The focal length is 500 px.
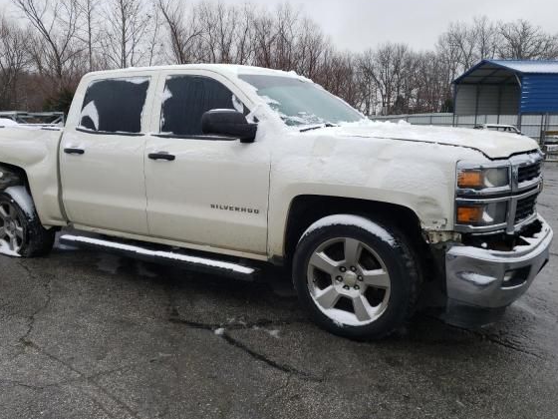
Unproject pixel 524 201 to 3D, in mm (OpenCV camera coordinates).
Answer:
(1625, -56, 3333)

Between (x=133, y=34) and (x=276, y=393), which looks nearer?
(x=276, y=393)

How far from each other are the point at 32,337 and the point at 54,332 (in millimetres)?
147

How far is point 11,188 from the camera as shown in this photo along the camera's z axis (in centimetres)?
523

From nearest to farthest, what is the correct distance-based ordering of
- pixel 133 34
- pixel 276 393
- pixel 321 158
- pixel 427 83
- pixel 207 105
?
pixel 276 393 → pixel 321 158 → pixel 207 105 → pixel 133 34 → pixel 427 83

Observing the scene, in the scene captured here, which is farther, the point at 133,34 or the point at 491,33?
the point at 491,33

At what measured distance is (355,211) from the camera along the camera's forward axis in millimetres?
3452

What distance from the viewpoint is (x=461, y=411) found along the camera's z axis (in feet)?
8.79

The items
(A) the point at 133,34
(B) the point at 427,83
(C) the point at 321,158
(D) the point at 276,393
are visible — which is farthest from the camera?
(B) the point at 427,83

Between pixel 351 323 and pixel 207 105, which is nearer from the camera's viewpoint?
pixel 351 323

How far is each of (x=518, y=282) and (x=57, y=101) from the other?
2460cm

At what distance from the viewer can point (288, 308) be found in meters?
4.05

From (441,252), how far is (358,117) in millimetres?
1945

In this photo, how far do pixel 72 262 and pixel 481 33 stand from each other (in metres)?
75.3

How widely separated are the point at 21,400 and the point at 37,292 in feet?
6.10

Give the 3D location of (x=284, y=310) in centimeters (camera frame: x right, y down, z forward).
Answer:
(4, 82, 401)

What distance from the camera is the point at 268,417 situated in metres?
2.59

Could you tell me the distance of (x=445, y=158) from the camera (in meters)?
2.97

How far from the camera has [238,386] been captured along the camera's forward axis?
2872 millimetres

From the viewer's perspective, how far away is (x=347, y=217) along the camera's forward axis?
334cm

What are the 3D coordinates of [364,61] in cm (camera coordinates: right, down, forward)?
(1202, -2090, 7057)

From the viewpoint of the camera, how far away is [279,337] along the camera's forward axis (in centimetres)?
351

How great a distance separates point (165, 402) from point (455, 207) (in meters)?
1.99
